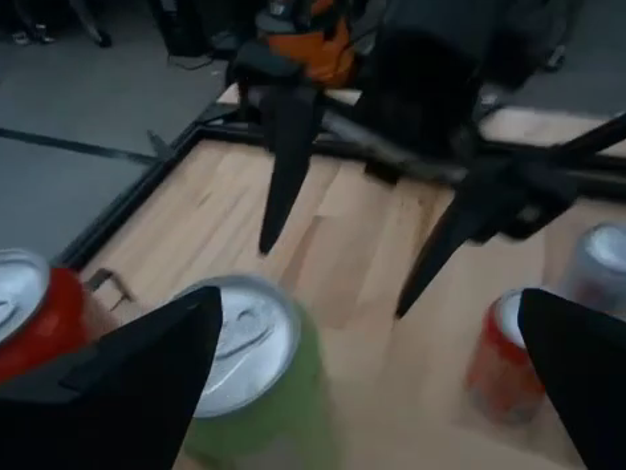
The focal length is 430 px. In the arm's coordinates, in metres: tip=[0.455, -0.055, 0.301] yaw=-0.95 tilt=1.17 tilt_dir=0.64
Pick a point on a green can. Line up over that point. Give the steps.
Green can: at (247, 351)
Going straight down, the gripper lands: below the image
Error right in the image ≈ -0.040 m
Error up in the image ≈ 0.009 m
Image right, in the arm's axes = (cos(yaw), sin(yaw)) = (cos(-0.95), sin(-0.95)) = (0.582, -0.813)
Image up, in the arm's axes = (-sin(yaw), cos(yaw)) = (0.813, 0.582)
Move = error right × image right + error up × image up = -0.040 × (0.582, -0.813) + 0.009 × (0.813, 0.582) = (-0.016, 0.038) m
Goal = tip + move = (0.455, -0.055) + (-0.016, 0.038) = (0.439, -0.017) m
Distance to move = √((-0.016)² + 0.038²) = 0.041 m
Lined up to begin with (within 0.02 m)? 0.041 ≥ 0.02, so no
